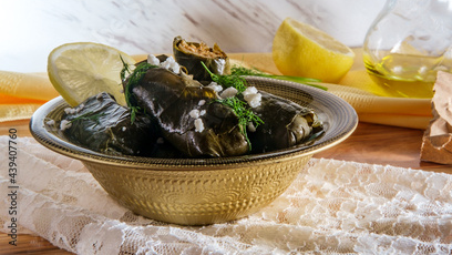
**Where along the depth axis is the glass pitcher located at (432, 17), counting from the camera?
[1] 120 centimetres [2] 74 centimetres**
2

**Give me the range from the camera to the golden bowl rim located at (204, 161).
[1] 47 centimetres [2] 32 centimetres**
1

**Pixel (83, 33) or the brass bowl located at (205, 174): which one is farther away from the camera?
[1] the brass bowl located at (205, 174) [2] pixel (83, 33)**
2

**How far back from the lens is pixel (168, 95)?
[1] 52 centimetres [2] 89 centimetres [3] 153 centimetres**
1

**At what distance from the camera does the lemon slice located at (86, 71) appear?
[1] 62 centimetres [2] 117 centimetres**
1

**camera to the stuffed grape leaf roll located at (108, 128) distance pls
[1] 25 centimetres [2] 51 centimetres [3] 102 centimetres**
2

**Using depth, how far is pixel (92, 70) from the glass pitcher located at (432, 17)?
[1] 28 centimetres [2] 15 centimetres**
1

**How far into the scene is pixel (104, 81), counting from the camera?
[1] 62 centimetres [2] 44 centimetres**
1

